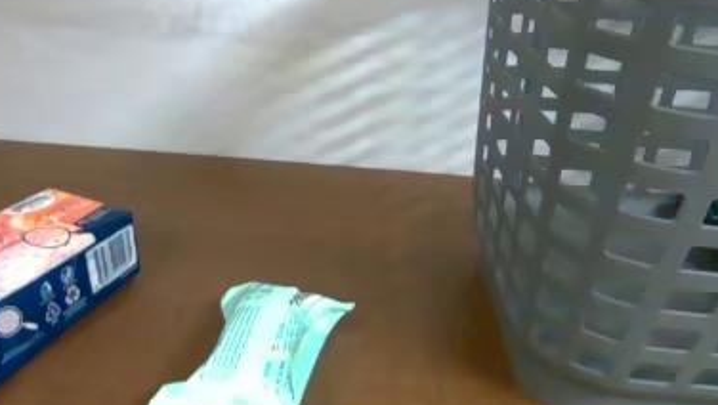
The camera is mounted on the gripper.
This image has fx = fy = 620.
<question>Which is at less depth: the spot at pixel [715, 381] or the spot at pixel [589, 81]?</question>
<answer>The spot at pixel [589, 81]</answer>
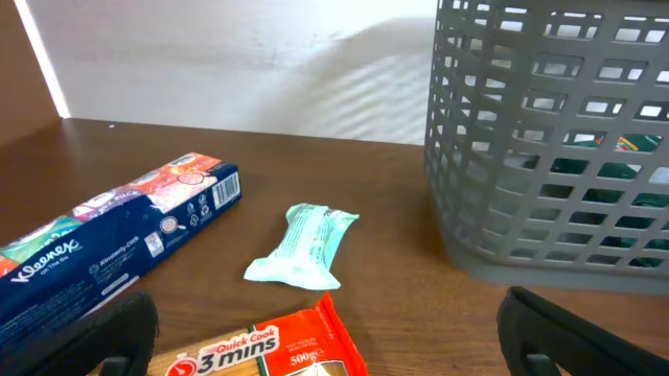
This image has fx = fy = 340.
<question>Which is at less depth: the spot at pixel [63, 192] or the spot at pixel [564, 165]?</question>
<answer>The spot at pixel [564, 165]</answer>
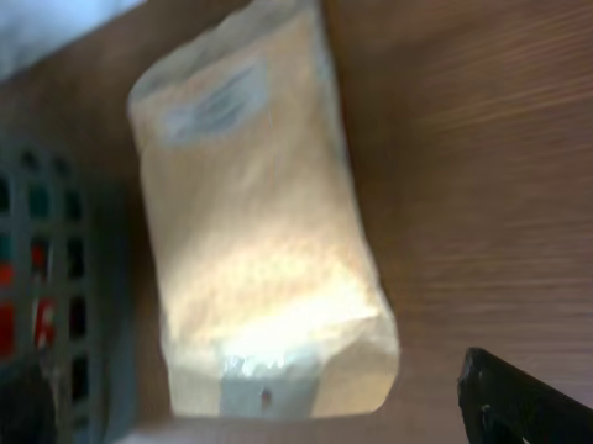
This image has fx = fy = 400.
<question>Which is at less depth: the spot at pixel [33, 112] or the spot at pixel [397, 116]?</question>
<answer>The spot at pixel [397, 116]</answer>
